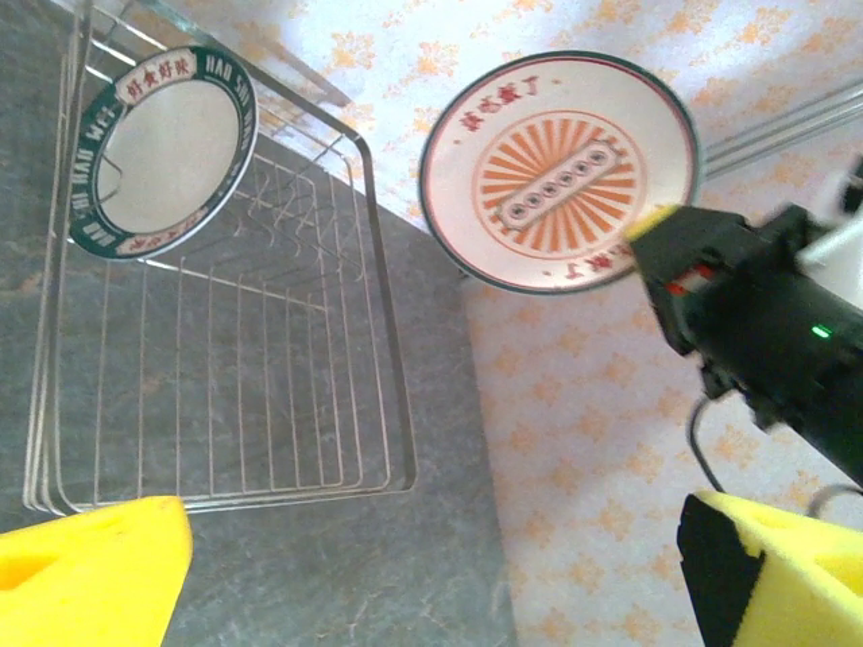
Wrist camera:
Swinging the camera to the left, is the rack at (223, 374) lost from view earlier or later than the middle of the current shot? Later.
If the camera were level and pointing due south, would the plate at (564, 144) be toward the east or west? West.
